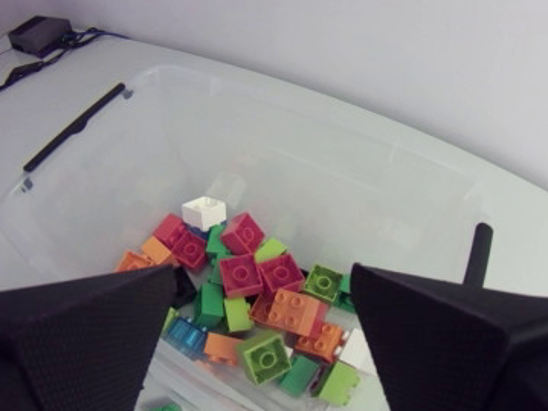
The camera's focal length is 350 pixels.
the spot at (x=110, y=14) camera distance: 65.5 centimetres
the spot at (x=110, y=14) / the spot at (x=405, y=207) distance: 77.4 centimetres
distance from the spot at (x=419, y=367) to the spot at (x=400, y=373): 1.0 centimetres
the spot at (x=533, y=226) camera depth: 36.6 centimetres
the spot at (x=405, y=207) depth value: 22.8 centimetres
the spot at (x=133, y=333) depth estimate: 8.4 centimetres
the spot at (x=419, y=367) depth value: 7.3 centimetres
